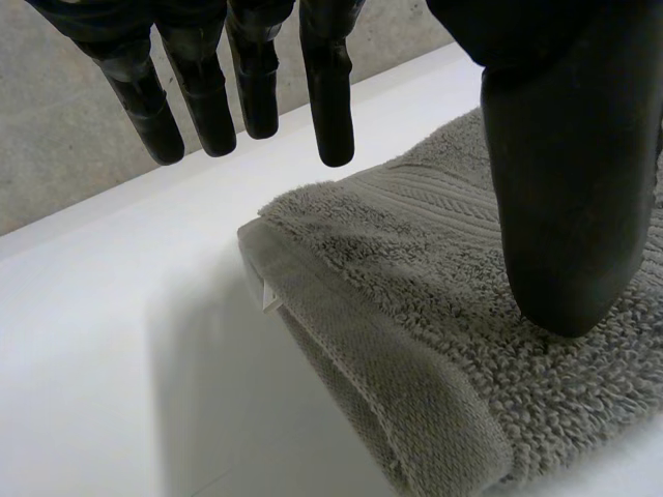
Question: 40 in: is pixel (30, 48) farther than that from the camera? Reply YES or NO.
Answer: NO

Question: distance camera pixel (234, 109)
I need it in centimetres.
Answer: 60.1 cm

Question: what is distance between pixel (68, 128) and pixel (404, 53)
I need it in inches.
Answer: 20.8 in

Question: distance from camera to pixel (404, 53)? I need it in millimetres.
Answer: 696 mm

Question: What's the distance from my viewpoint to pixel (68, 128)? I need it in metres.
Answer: 0.519 m

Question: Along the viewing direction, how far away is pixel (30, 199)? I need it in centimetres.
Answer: 52.5 cm

